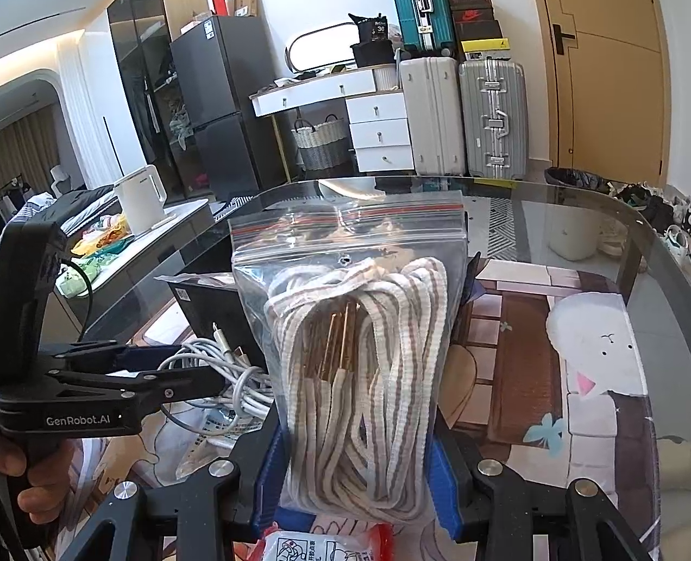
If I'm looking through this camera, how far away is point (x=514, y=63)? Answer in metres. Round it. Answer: 1.27 metres
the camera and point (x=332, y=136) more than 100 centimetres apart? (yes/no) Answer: yes
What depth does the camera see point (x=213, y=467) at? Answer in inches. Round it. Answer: 3 inches
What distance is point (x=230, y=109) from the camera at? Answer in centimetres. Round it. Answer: 201 centimetres
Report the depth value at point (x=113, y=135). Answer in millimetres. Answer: 2570 millimetres
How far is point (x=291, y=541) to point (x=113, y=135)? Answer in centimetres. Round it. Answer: 379 centimetres
